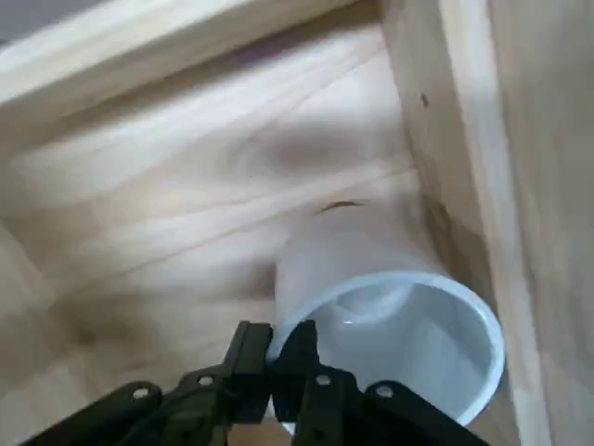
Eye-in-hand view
Question: Find the depth of the surface at (34,223). Answer in millimeters. A rough figure will do.
Answer: Roughly 234 mm.

Question: Find the depth of the white cup at (399,326). Answer in millimeters. A rough figure will do.
Answer: Roughly 200 mm.

Question: Find the depth of the surface at (546,426). Answer in millimeters. A rough figure will do.
Answer: Roughly 185 mm.

Question: Find the depth of the surface at (124,115). Answer in millimeters. A rough figure will do.
Answer: Roughly 210 mm.

Question: Find the depth of the surface at (258,72). Answer in millimeters. A rough figure will do.
Answer: Roughly 201 mm.

Question: Find the depth of the surface at (72,175). Answer in millimeters. A rough figure will do.
Answer: Roughly 222 mm.

Question: the surface at (101,111) vs the surface at (467,74), which is further away
Answer: The surface at (101,111).

